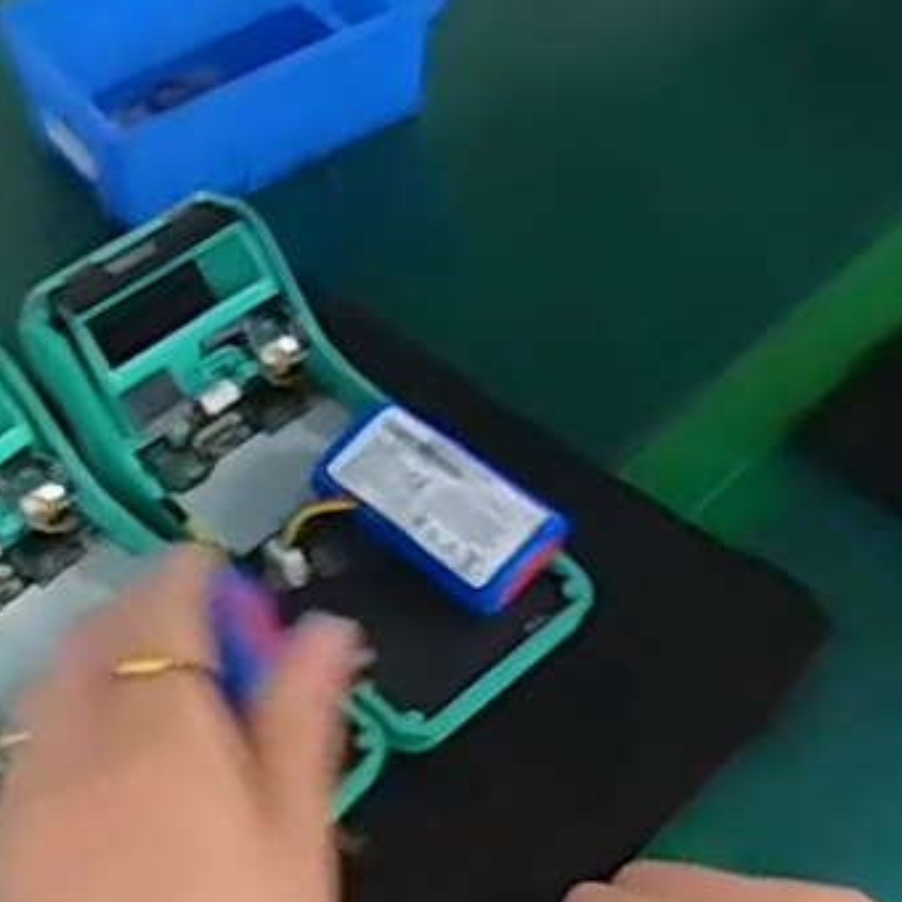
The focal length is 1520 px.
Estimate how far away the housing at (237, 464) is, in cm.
42.7
